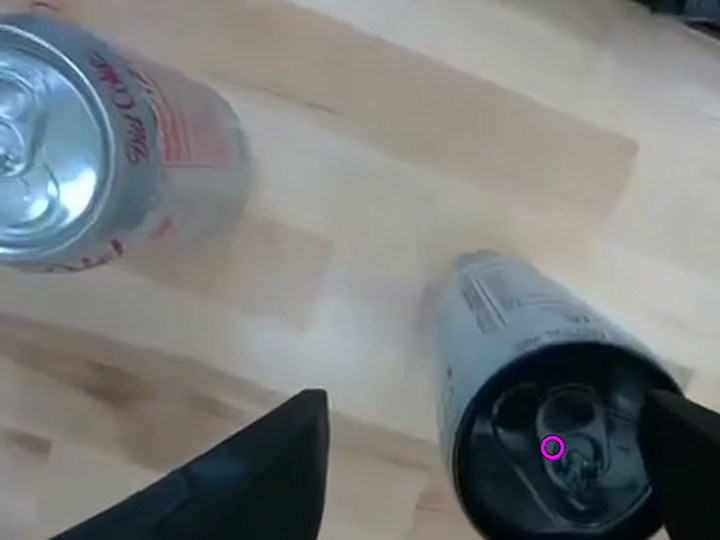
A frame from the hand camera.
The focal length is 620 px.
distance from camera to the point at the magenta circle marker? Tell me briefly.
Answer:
13.8 centimeters or so.
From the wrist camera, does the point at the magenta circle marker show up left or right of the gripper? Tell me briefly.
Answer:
That's right.
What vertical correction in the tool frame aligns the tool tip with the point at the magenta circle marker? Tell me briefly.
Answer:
2.0 centimeters down in the wrist view.
